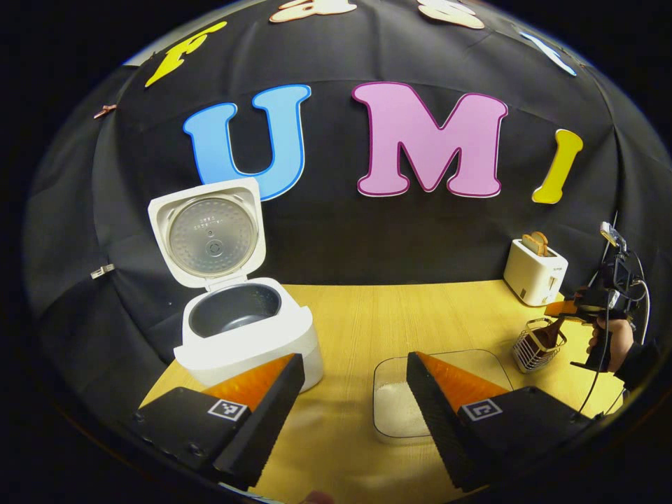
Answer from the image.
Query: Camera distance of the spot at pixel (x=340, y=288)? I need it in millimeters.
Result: 692 mm or so.
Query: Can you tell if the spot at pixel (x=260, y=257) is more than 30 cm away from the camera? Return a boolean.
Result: true
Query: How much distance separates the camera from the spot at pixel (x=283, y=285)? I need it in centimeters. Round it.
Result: It's 73 cm away.
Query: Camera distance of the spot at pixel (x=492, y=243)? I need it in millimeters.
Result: 528 mm or so.
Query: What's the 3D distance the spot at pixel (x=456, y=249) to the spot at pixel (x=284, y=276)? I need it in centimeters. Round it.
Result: Around 51 cm, point to point.
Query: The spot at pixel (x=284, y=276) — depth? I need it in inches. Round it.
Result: The spot at pixel (x=284, y=276) sits about 27 in away.
